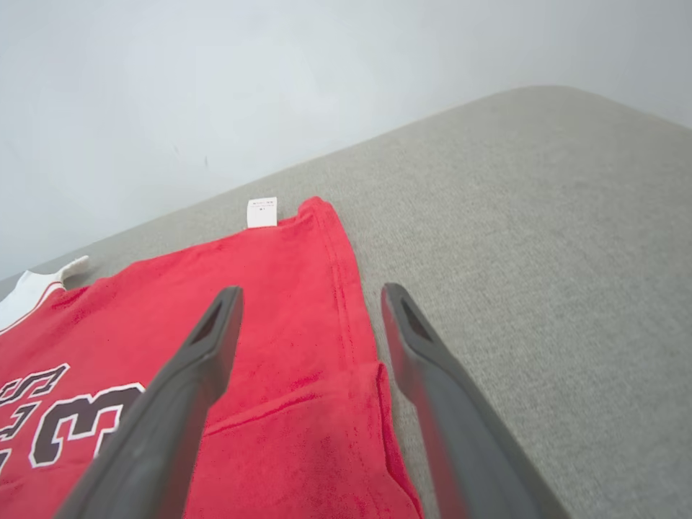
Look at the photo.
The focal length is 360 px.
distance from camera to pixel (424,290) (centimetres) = 21.6
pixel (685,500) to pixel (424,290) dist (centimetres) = 14.0
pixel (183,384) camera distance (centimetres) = 7.1
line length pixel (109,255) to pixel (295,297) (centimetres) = 28.1
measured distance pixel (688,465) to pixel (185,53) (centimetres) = 62.5
